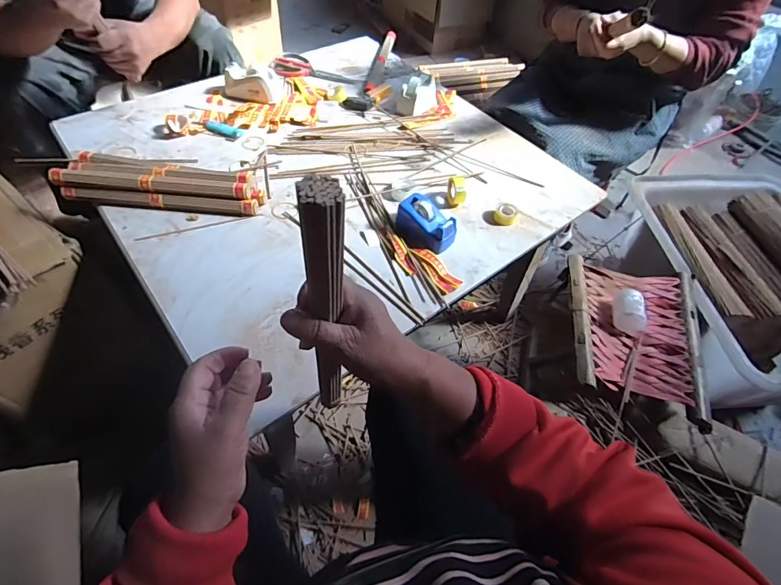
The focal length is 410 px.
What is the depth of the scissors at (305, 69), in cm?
99.6
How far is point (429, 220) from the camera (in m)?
0.663
